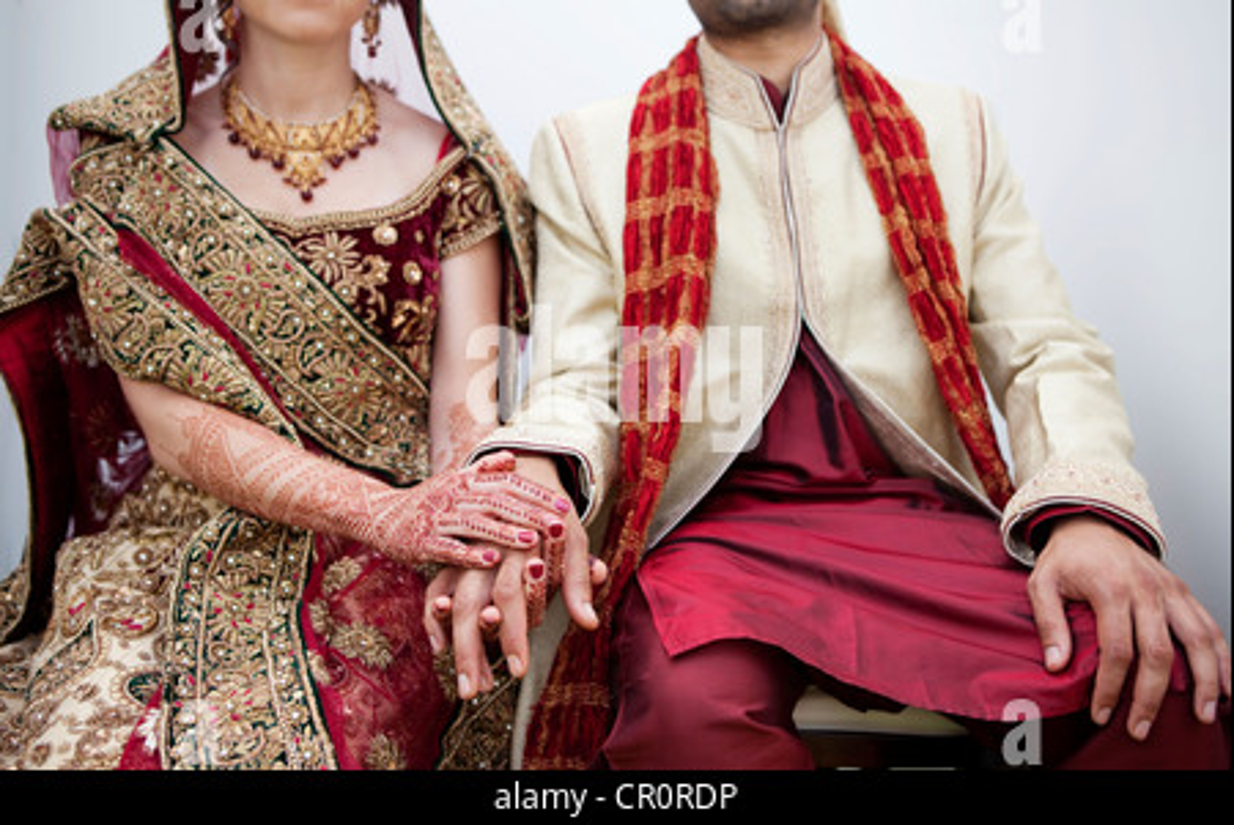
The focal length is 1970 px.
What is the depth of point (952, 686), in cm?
174.6
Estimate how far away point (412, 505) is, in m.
1.816
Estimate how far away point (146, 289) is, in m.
1.935
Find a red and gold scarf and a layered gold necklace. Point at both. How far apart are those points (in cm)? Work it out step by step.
Red and gold scarf: at (684, 311), depth: about 196.8 cm
Layered gold necklace: at (303, 138), depth: about 204.6 cm
Gap in the image plane: about 43.5 cm
Depth gap = 204.6 - 196.8 = 7.8 cm
Distance = sqrt(gap in the image plane^2 + depth gap^2) = sqrt(43.5^2 + 7.8^2) = 44.2 cm
